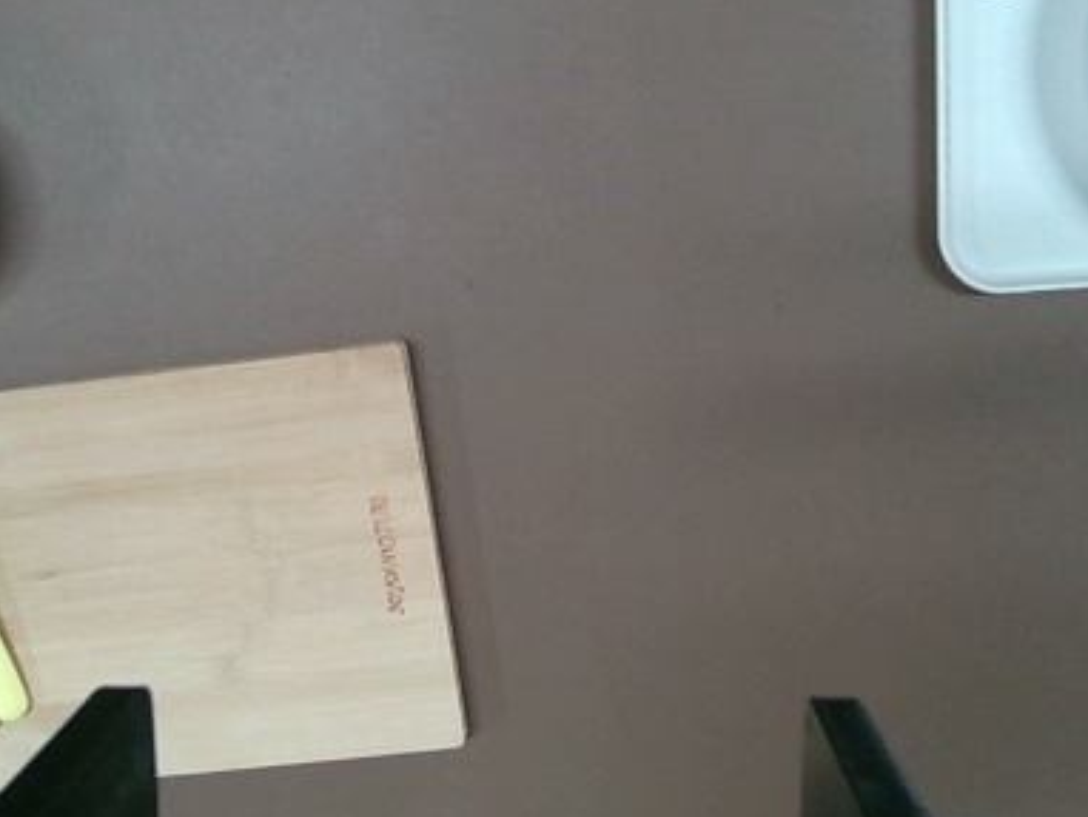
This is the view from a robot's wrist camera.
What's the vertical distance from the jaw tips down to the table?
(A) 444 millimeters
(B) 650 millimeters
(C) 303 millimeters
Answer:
A
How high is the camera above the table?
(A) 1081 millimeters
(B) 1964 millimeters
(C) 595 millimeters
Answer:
C
